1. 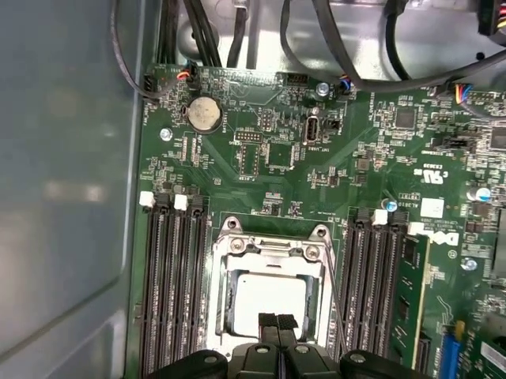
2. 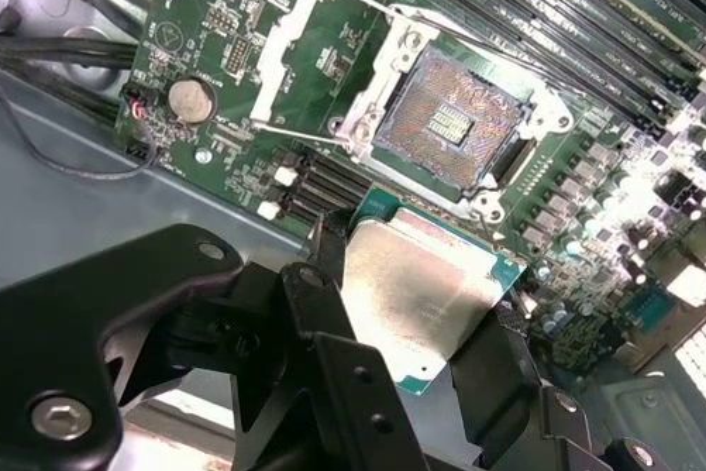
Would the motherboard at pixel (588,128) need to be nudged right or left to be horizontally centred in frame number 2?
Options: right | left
left
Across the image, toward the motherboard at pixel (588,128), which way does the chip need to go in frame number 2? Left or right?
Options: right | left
right
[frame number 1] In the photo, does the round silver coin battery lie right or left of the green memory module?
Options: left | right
left
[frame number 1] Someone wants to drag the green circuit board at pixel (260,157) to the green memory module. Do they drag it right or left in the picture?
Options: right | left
right
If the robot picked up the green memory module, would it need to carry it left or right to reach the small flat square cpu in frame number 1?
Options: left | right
left
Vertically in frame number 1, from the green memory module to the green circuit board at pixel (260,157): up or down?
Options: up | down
up
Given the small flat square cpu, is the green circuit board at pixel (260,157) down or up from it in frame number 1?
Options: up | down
up
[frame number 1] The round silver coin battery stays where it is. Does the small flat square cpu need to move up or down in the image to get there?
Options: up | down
up
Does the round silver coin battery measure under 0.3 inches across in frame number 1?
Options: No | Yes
No
